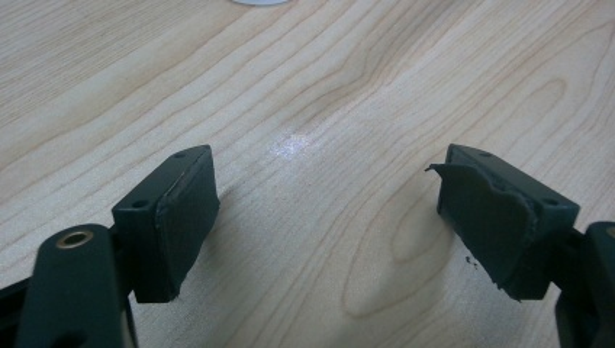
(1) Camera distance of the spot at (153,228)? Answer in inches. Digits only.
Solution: 2.5
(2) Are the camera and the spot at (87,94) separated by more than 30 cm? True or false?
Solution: False.
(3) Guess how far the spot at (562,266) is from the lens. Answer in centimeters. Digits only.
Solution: 6.1
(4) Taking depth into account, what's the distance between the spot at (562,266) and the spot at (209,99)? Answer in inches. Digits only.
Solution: 4.6
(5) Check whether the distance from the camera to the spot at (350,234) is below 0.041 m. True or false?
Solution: False.
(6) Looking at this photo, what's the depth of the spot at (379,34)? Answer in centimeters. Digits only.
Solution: 13.7
